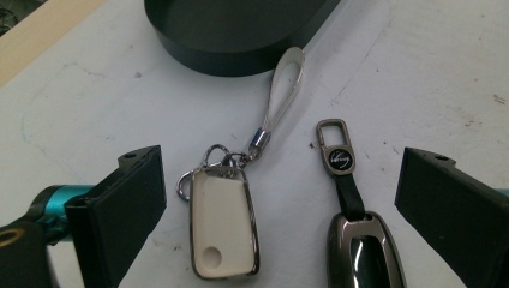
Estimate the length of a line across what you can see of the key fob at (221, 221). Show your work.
Actual size ~ 3.7 cm
Opposite edges: (191, 224), (253, 219)
Size in the image = sqrt((253 - 191)**2 + (224 - 219)**2) = 62 px
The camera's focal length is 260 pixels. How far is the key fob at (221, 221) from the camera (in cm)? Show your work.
Depth = focal length * actual size / size in the image = 260 * 3.7 / 62 = 15.5 cm
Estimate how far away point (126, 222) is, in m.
0.072
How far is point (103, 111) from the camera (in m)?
0.207
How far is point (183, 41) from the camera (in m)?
0.227
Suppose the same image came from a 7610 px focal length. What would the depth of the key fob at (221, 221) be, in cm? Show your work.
Depth = focal length * actual size / size in the image = 7610 * 3.7 / 62 = 454.1 cm
